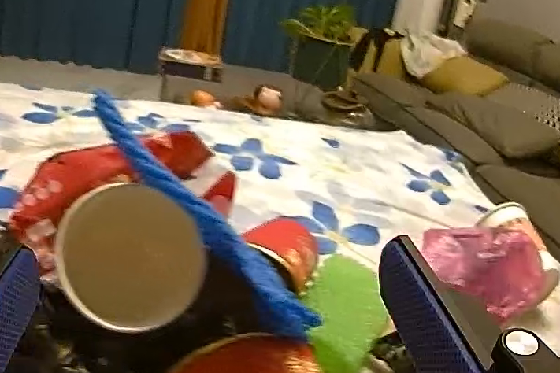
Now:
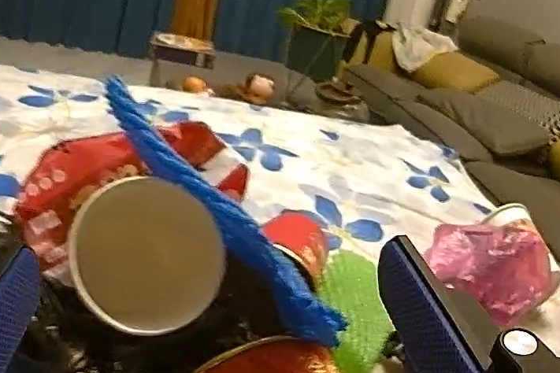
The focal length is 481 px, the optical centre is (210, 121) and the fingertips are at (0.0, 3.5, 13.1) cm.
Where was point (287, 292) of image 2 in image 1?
[262, 291]
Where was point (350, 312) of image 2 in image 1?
[333, 312]
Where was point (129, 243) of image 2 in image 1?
[114, 246]
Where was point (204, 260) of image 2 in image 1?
[185, 261]
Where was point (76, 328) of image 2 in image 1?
[64, 326]
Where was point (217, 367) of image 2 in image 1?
[195, 363]
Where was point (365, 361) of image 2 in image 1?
[349, 359]
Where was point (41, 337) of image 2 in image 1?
[32, 336]
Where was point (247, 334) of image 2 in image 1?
[230, 332]
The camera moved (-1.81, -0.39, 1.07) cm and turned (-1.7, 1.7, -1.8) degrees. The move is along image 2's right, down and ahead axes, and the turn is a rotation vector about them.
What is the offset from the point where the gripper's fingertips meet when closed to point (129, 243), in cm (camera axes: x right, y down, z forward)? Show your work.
In image 1: (114, 246)
Lens distortion: small
Without the rotation = (114, 246) rotated by (1.7, -1.7, 1.8) degrees = (96, 228)
Shift in x = 96 - 129 = -33 px
Pixels from centre = 96 - 210 = -114 px
Depth = (focal length * move right - pixels from centre * move ahead) / shift = (481 * (-1.81) - (-114) * 1.07) / (-33) = (-870.61 - (-121.98)) / (-33) = -748.63 / (-33) = 22.7 cm
Right of the camera: about -4.0 cm
Down from the camera: about 6.0 cm
Offset = (right, down, depth) - fingertips = (-4.0, 6.0, 22.7) - (0.0, 3.5, 13.1) = (-4.0, 2.5, 9.6) cm
Is that point where the fingertips would close? no
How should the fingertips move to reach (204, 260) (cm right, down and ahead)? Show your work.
In image 1: (185, 261)
Lens distortion: small
Without the rotation = (185, 261) rotated by (1.7, -1.7, 1.8) degrees = (167, 245)
Shift in x = 167 - 204 = -37 px
Pixels from centre = 167 - 210 = -43 px
Depth = (focal length * move right - pixels from centre * move ahead) / shift = (481 * (-1.81) - (-43) * 1.07) / (-37) = (-870.61 - (-46.01)) / (-37) = -824.6 / (-37) = 22.3 cm
Right of the camera: about -0.3 cm
Down from the camera: about 6.7 cm
Offset = (right, down, depth) - fingertips = (-0.3, 6.7, 22.3) - (0.0, 3.5, 13.1) = (-0.3, 3.2, 9.2) cm
Is that point where the fingertips would close? no
